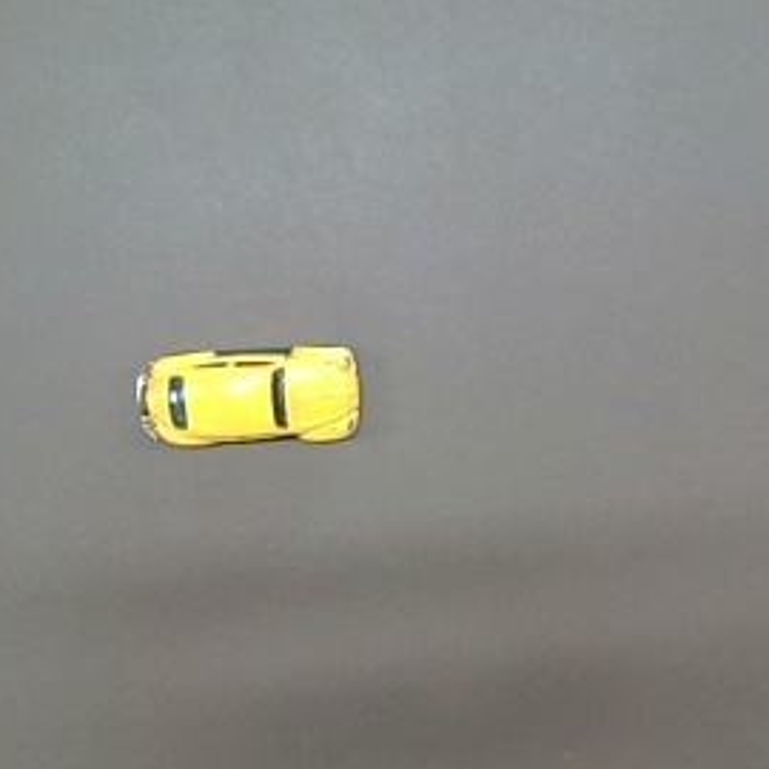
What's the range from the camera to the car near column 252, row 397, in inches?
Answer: 21.2in
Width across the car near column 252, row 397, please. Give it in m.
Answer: 0.043m
